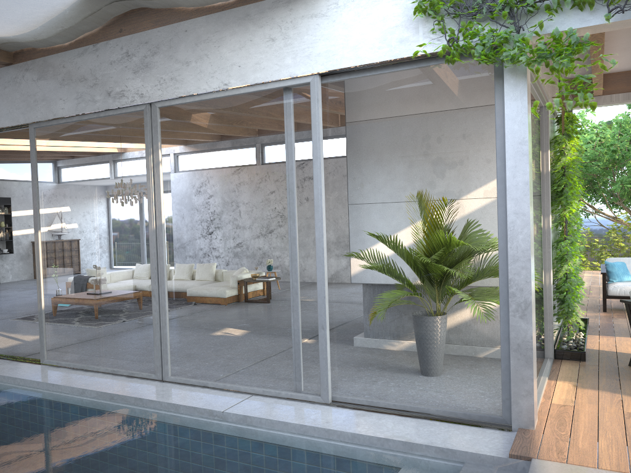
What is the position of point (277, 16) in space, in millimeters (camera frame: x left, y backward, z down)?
(319, -4605, -1851)

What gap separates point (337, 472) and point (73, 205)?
4102 millimetres

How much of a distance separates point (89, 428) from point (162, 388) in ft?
2.91

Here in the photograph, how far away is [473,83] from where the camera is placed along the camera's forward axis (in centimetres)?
399

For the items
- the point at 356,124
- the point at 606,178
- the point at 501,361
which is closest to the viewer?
the point at 501,361

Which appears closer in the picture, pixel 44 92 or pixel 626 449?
pixel 626 449

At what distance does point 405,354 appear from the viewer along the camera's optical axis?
170 inches

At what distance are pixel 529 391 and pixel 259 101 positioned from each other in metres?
3.14

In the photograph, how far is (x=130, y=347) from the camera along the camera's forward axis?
18.3 feet

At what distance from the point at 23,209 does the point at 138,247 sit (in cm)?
1338

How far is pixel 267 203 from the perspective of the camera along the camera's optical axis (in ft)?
15.6

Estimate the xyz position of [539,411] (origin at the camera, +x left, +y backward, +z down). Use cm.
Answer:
(-171, -416, 133)

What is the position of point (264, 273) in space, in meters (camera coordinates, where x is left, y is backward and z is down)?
(0.45, -4.80, 0.32)

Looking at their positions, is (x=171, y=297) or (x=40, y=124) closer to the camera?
(x=171, y=297)

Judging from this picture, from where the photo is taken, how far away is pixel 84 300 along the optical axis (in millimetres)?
5876

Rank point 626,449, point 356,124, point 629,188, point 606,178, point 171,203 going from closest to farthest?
point 626,449 < point 356,124 < point 171,203 < point 629,188 < point 606,178

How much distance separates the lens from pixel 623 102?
1034 centimetres

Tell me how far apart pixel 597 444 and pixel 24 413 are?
4538mm

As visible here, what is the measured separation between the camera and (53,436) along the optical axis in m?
4.21

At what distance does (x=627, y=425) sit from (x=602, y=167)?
12.7 metres

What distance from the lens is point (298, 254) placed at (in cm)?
462

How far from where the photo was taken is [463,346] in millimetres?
4102

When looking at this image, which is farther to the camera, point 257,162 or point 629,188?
point 629,188
